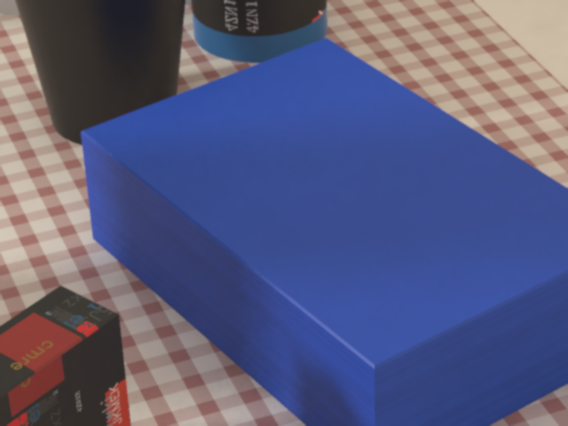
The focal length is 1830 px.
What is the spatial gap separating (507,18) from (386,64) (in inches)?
59.50

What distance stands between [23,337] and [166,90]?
0.823 ft

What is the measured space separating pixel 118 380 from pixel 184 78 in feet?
0.946

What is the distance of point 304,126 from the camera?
2.483 ft

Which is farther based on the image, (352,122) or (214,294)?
(352,122)

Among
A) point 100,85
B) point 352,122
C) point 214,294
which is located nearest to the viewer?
point 214,294

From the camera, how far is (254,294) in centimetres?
68.1

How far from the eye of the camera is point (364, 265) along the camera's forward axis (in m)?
0.674

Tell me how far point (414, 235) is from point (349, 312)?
5.3cm

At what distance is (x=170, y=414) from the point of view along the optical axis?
0.694 meters

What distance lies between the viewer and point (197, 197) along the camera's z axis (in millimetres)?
715

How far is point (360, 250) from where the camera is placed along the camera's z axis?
0.682 m

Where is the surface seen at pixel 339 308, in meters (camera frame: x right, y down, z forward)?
(0.020, 0.034, 0.653)

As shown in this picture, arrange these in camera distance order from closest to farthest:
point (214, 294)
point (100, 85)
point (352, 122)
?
point (214, 294) → point (352, 122) → point (100, 85)

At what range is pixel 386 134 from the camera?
0.749 m

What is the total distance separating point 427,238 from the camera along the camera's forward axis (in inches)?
27.04

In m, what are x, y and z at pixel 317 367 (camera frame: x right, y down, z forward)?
(0.012, 0.056, 0.660)

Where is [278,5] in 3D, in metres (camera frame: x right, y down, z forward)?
(-0.003, -0.102, 0.899)

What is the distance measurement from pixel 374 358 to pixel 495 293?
0.057 meters

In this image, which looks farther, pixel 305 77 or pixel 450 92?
pixel 450 92

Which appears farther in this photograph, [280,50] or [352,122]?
[280,50]

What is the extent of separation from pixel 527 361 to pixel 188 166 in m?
0.159

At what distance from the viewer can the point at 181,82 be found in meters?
0.903
